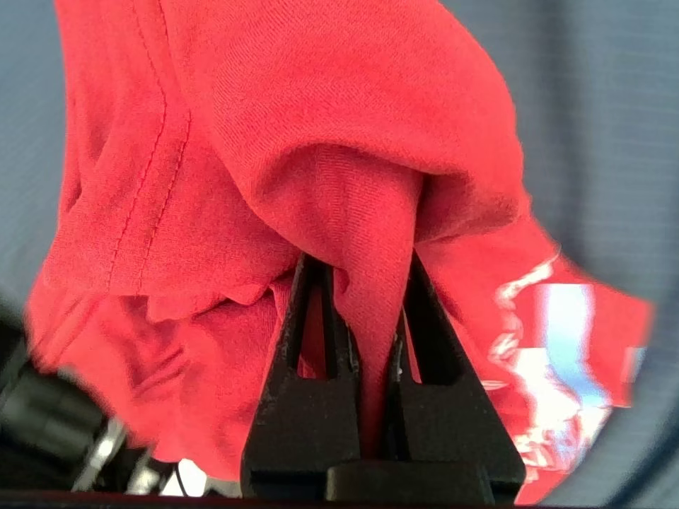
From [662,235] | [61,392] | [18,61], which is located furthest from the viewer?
[61,392]

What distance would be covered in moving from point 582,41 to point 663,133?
0.199 feet

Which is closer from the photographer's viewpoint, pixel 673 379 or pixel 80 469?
pixel 673 379

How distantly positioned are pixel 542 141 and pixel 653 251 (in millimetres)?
83

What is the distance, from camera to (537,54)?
0.204 m

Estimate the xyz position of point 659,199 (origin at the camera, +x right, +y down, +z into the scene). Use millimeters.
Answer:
(155, -27, 229)

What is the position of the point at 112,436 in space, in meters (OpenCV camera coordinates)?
(-0.313, 0.251, 0.609)

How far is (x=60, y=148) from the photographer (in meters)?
0.175

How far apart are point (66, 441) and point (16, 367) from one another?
0.121 metres

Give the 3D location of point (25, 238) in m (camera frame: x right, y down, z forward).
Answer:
(-0.130, -0.007, 0.182)

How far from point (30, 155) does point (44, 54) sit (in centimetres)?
3.9

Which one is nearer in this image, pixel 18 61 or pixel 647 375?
pixel 18 61

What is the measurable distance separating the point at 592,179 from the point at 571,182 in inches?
0.41

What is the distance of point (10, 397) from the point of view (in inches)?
22.99

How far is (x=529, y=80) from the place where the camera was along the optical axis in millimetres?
206

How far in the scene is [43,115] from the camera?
0.565 feet

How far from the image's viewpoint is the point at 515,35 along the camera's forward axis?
0.657 feet

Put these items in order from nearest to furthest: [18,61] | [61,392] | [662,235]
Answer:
[18,61], [662,235], [61,392]

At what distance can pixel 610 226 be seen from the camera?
228mm

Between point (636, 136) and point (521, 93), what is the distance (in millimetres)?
62

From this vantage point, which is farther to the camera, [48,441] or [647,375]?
[48,441]

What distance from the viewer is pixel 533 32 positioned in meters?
0.202

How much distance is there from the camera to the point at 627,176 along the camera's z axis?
0.735 ft
